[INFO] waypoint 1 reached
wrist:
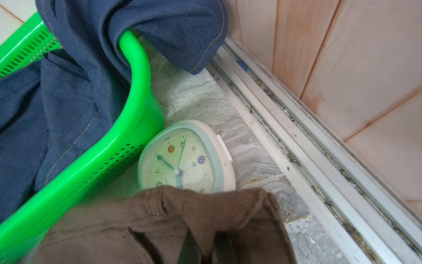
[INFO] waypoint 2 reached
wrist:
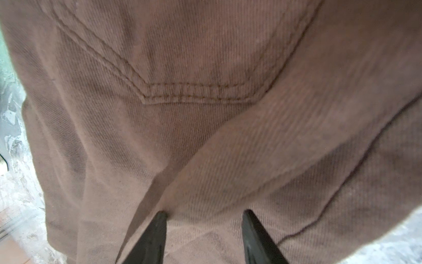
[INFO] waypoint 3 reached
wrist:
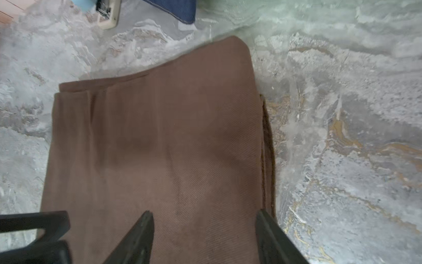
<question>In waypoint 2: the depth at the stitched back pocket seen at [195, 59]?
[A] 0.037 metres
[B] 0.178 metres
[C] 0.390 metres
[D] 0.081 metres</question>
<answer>[D] 0.081 metres</answer>
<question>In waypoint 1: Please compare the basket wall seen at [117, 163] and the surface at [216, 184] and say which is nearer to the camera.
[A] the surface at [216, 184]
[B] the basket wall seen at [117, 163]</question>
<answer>[A] the surface at [216, 184]</answer>
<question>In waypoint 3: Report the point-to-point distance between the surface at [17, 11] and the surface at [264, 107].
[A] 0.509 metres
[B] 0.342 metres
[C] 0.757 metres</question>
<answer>[C] 0.757 metres</answer>
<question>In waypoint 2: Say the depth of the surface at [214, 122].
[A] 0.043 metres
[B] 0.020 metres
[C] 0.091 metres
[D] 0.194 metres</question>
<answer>[C] 0.091 metres</answer>
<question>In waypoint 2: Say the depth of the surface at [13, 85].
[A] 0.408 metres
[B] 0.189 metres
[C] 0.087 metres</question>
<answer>[B] 0.189 metres</answer>
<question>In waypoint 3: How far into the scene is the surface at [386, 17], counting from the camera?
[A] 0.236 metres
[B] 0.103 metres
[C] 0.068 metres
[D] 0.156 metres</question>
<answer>[D] 0.156 metres</answer>
